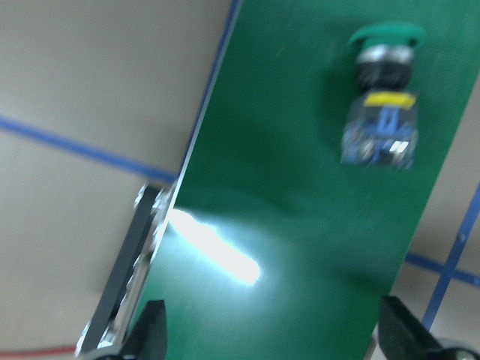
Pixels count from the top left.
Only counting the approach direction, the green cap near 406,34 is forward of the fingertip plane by 53 mm.
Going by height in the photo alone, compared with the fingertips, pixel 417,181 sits higher.
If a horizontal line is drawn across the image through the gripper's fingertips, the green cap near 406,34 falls above it.
